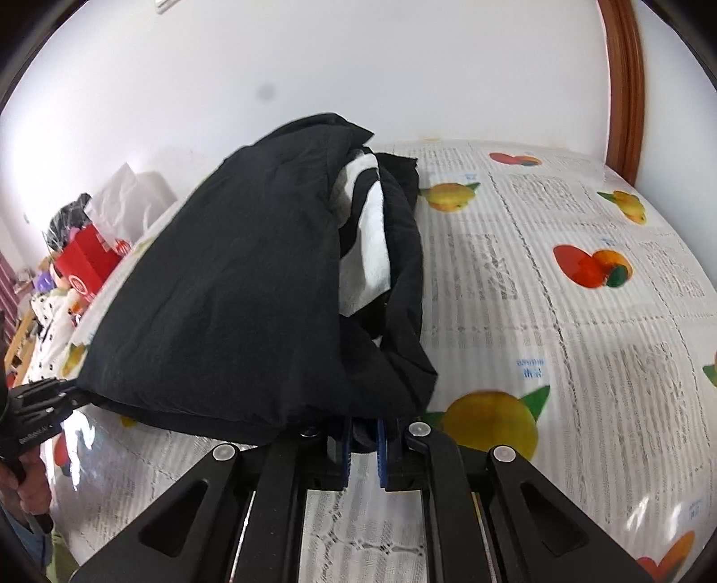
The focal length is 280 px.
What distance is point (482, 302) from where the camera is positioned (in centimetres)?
15.5

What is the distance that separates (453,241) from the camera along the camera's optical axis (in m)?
0.20

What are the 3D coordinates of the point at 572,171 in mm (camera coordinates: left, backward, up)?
(-291, -275, 186)

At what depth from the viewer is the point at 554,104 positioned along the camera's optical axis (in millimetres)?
305

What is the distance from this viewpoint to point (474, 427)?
10.8 centimetres

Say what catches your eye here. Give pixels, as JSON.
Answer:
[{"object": "black garment", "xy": [233, 287]}]

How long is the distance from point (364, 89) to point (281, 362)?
0.47 meters

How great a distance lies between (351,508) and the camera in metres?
0.09

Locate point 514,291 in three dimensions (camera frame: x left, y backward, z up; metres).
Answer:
(-0.093, -0.155, 0.007)

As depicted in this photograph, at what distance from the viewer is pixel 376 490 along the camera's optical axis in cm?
9.7

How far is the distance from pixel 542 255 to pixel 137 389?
26.3 centimetres

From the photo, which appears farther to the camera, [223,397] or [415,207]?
[415,207]

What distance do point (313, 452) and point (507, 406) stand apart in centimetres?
9.2

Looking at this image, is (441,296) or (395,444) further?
(441,296)

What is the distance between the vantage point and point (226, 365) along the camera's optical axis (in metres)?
0.09

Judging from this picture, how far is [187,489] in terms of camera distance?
45 millimetres

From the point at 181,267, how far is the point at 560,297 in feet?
0.76

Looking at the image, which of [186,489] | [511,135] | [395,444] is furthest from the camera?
[511,135]
